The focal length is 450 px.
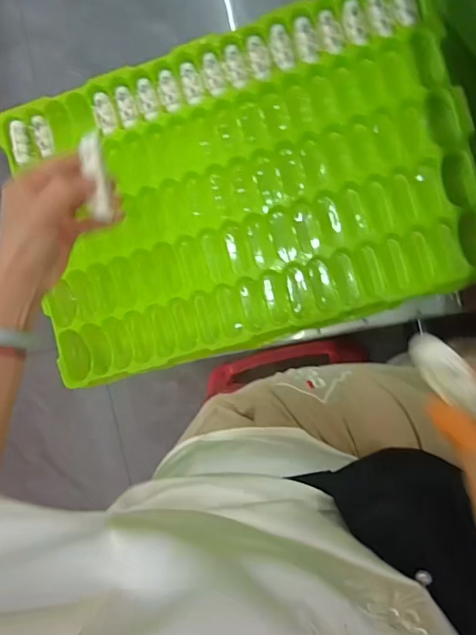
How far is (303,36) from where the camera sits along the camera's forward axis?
1.911 feet

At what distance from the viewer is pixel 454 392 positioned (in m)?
0.26

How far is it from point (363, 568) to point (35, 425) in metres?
1.11

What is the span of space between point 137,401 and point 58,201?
0.90 metres

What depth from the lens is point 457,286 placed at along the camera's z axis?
541 mm

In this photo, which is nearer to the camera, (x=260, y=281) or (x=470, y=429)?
(x=470, y=429)

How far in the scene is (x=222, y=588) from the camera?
186 millimetres

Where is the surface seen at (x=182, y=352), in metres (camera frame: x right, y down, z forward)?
(-0.073, 0.047, 0.581)

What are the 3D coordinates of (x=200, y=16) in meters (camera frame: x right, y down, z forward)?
(-0.101, -0.805, 1.238)

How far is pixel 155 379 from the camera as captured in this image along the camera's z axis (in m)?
1.16

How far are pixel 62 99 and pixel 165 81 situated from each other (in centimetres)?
14.2

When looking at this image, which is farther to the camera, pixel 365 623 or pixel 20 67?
pixel 20 67

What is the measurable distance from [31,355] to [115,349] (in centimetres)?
63.3

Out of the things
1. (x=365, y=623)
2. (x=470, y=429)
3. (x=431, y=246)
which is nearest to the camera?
(x=365, y=623)

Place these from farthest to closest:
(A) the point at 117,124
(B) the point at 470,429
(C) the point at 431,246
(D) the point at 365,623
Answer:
1. (A) the point at 117,124
2. (C) the point at 431,246
3. (B) the point at 470,429
4. (D) the point at 365,623

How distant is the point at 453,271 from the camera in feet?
1.79

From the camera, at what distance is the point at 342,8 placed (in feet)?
1.90

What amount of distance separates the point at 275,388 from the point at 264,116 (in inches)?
13.99

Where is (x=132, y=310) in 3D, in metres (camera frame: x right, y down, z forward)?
(-0.140, -0.008, 0.591)

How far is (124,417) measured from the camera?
46.24 inches

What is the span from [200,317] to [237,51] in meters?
0.35

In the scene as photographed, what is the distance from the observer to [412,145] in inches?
21.91

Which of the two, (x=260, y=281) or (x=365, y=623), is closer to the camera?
(x=365, y=623)
